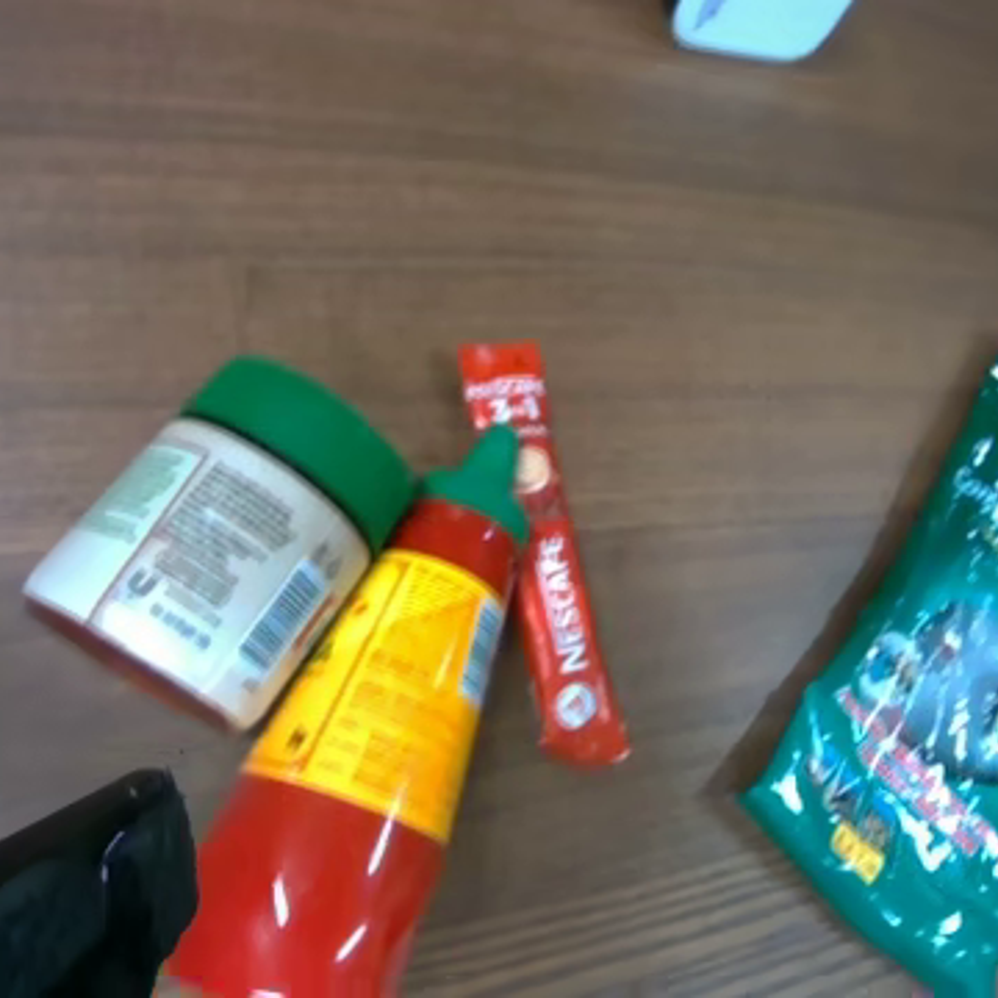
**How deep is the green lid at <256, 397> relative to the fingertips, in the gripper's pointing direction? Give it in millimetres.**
150 millimetres

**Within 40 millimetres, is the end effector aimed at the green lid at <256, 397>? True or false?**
false

